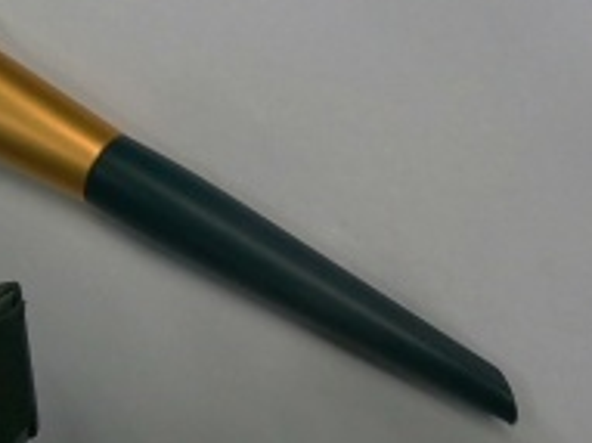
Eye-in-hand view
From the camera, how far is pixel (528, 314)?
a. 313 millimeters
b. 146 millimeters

b.

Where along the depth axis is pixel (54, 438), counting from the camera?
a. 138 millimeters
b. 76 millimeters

a.

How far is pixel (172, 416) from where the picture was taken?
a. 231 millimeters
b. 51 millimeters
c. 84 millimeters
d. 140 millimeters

d.

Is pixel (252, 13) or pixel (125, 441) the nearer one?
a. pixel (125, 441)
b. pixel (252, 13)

a.

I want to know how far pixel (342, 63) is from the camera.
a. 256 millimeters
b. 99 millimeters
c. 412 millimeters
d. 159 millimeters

d.

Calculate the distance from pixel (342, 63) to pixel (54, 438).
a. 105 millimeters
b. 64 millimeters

a.

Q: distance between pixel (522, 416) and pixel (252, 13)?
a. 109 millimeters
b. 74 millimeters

a.

